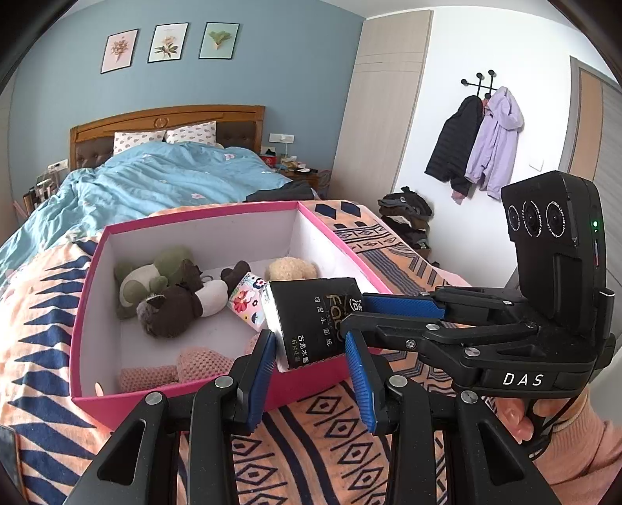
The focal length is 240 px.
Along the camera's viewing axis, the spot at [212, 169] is 130 cm out.
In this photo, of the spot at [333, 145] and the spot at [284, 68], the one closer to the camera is the spot at [284, 68].
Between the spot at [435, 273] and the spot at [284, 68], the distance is 216 cm.
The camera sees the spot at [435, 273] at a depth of 47 cm.
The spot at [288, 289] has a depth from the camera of 13 cm.
